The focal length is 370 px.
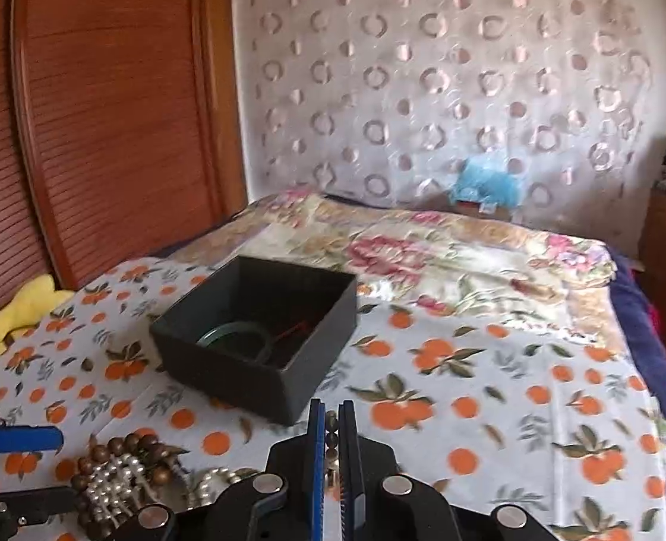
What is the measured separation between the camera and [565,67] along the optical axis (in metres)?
1.385

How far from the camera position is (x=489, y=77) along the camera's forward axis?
63.38 inches

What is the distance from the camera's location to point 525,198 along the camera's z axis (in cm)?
179.5

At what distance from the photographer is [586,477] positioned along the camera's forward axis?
176 mm

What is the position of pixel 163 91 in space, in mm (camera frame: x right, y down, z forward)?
(-559, -622, 1033)

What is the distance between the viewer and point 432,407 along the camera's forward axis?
9.79 inches

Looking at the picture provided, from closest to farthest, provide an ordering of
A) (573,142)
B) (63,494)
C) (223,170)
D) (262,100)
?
(63,494), (223,170), (573,142), (262,100)

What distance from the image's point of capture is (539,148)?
166.0cm

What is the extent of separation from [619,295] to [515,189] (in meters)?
1.005

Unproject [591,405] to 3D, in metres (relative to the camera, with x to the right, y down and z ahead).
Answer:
(0.214, 0.102, 0.230)

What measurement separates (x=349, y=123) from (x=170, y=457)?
2.070 meters

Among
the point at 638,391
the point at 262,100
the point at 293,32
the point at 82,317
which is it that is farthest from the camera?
the point at 262,100

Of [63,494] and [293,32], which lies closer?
[63,494]

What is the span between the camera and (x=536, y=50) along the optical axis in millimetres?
1420

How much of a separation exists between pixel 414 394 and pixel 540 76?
193.7 cm

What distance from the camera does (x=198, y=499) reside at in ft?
0.606

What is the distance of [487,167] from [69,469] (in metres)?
2.092

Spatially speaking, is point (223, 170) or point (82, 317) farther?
point (223, 170)

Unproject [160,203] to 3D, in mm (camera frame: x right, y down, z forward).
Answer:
(-579, -241, 1135)

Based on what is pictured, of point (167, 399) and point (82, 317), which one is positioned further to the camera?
point (82, 317)

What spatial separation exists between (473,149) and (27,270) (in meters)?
2.030

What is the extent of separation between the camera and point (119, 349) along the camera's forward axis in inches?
12.69

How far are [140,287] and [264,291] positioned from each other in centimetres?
20.0
